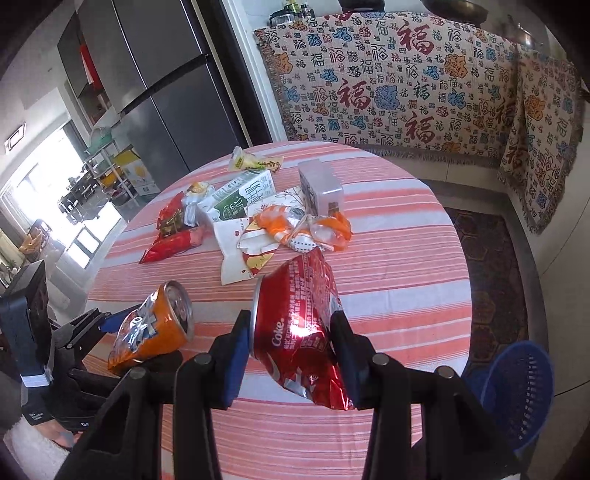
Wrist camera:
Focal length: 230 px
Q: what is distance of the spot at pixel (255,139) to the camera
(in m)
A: Approximately 0.882 m.
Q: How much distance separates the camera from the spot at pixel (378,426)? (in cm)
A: The camera is 4.5 cm from the spot at pixel (378,426).
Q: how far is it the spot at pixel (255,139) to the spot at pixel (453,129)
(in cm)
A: My estimate is 81.3 cm.
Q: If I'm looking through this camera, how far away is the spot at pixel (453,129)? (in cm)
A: About 58.6 cm.
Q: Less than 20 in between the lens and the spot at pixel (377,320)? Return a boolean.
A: True
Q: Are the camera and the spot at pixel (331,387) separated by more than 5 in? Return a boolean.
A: False
